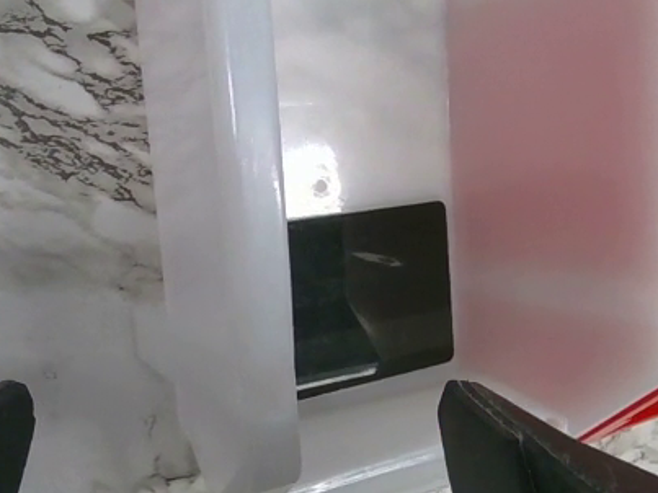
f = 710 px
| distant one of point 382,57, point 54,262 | Point 382,57 |
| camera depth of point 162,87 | 17.7 centimetres |
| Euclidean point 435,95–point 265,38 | 12.1 centimetres |
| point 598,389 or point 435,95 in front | Point 598,389 |
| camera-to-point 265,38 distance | 11.8 centimetres |
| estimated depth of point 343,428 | 20.1 centimetres |
